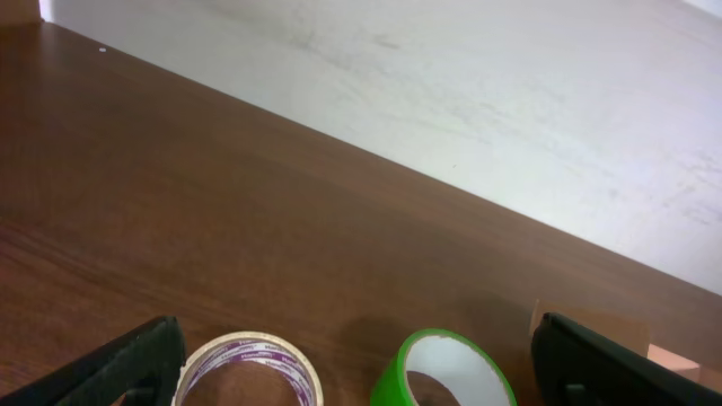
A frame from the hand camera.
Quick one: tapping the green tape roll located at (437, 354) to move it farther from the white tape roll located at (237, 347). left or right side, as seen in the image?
left
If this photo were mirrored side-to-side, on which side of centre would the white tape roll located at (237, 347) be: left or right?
right
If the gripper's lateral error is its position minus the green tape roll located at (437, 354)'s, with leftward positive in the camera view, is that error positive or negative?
positive
